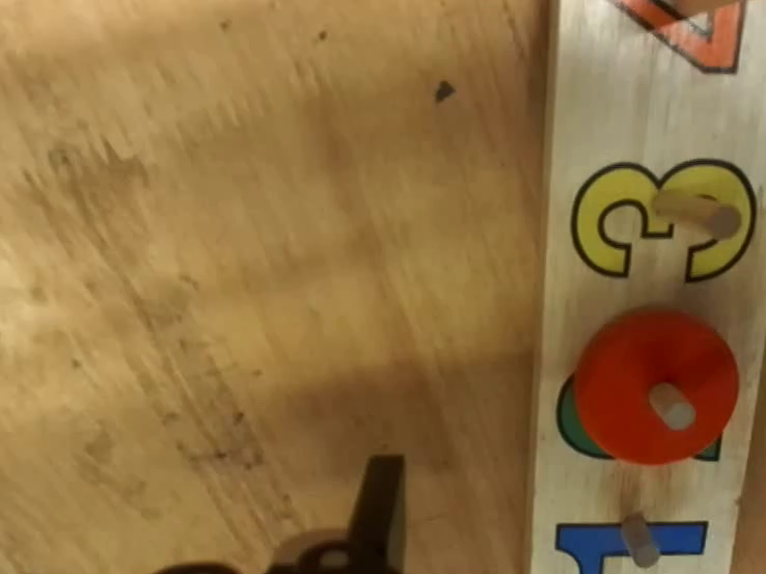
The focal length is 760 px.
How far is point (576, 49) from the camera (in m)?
0.157
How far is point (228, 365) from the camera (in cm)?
18.4
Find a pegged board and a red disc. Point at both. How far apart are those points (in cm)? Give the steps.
Pegged board: at (675, 89), depth ≈ 16.0 cm
Red disc: at (656, 346), depth ≈ 16.7 cm
Difference in the image plane ≈ 5.4 cm
Depth difference = 16.7 - 16.0 = 0.7 cm
Distance = √(difference in the image plane² + depth difference²) = √(5.4² + 0.7²) = 5.4 cm
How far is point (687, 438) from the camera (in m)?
0.174
